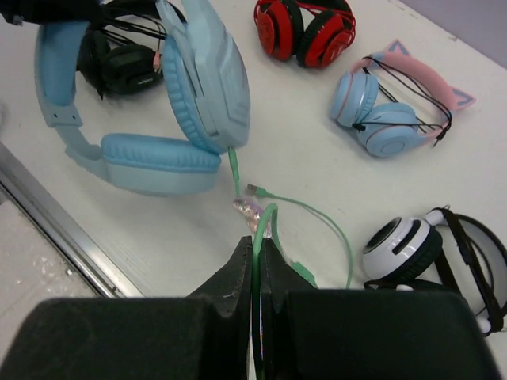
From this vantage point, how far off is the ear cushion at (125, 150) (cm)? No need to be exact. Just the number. 27
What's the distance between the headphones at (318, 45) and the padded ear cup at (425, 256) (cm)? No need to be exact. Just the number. 34
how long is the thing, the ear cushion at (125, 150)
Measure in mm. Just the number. 106
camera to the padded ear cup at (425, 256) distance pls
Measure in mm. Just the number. 341
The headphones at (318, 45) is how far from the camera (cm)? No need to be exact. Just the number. 47
